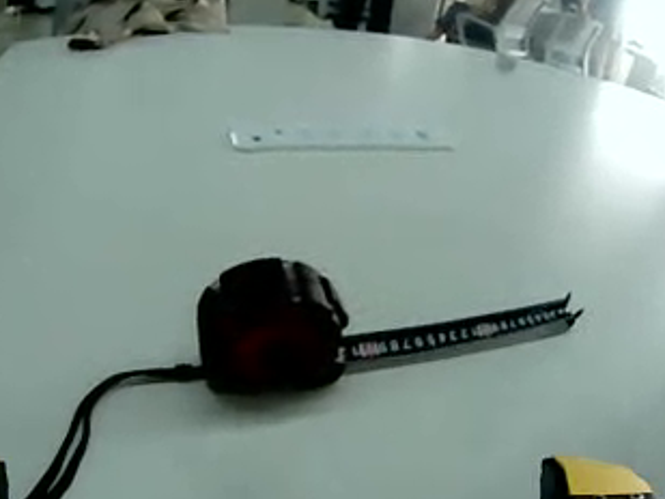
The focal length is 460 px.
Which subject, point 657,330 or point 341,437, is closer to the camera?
point 341,437

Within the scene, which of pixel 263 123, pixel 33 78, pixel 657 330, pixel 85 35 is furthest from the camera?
pixel 85 35

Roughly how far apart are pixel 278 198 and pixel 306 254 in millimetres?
84

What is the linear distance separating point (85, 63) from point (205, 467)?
2.425 ft

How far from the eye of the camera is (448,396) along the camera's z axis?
0.993 feet

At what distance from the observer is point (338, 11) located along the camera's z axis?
2921 millimetres

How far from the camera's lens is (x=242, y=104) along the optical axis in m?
0.608

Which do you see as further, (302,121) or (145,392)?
(302,121)

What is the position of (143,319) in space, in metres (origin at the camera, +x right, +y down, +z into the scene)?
(-0.136, 0.051, 0.308)

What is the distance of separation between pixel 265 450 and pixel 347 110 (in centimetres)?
50.6

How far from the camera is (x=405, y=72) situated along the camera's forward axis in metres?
0.844

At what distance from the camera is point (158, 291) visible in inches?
12.98

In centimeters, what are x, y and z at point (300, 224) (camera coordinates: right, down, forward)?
(-3.0, -2.3, 41.9)

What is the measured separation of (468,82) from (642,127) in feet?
1.847

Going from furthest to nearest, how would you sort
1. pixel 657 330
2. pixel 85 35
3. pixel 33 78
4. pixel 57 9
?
pixel 57 9 > pixel 85 35 > pixel 33 78 > pixel 657 330

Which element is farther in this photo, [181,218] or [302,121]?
[302,121]

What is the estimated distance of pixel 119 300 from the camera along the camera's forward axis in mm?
317

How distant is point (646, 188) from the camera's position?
66.6cm

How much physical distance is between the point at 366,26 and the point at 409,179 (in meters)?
2.843

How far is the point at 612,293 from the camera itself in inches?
16.67

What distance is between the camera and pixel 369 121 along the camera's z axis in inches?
24.58

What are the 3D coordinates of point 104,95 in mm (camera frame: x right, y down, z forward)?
(-331, -226, 584)

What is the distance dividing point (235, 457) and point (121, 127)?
1.433 feet
